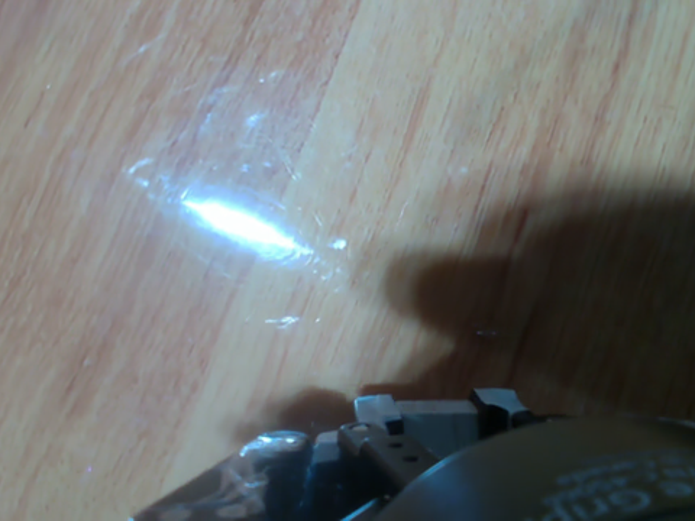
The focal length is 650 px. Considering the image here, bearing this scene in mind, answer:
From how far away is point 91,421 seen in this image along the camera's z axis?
0.775 ft

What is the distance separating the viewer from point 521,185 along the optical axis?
0.24 m

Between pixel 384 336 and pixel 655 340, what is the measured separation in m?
0.10

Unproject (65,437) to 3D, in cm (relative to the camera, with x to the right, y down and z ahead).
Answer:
(-10.3, 6.5, 23.6)

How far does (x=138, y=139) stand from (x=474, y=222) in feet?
0.41

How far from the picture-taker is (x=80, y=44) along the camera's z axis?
231mm

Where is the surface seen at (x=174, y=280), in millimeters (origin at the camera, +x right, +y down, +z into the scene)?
(-63, 7, 236)

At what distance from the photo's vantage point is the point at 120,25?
23.2cm

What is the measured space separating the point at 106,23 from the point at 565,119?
0.17 m

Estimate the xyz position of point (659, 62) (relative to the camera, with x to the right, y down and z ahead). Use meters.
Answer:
(0.111, -0.070, 0.240)

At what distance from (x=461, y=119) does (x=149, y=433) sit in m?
0.16

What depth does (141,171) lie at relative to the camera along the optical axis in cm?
23.4

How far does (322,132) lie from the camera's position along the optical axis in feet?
0.77

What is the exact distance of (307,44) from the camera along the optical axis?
0.770 feet

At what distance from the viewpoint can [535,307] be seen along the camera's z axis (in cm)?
24.1

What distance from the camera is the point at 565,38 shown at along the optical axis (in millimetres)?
238

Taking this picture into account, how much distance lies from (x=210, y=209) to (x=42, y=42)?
3.29 inches

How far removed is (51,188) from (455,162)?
14.6 centimetres
